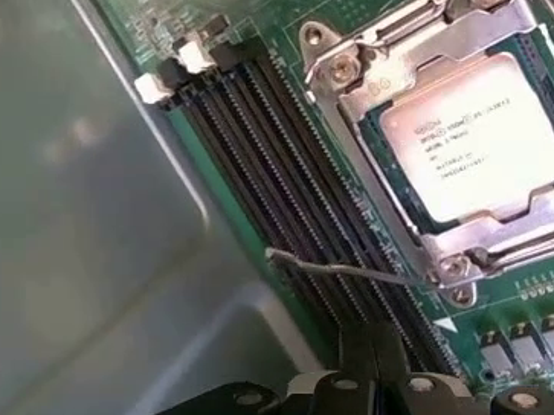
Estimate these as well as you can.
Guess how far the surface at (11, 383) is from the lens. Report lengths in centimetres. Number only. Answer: 14.1
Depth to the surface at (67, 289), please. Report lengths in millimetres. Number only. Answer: 160
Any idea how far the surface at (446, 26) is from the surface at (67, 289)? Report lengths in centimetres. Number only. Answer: 12.0
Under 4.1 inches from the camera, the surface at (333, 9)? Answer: no
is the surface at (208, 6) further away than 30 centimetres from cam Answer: no
